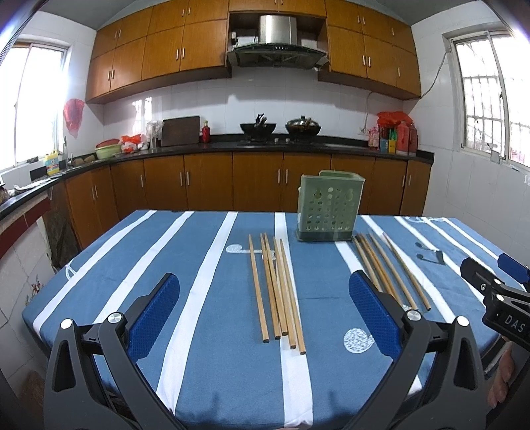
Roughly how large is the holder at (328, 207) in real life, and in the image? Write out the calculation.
Actual size ≈ 15.8 cm
Edge pixels: (328, 241), (332, 170)
Apparent size = √((332 − 328)² + (241 − 170)²) = 71 px
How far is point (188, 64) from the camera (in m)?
1.319
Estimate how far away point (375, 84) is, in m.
1.502
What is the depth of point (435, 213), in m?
1.500
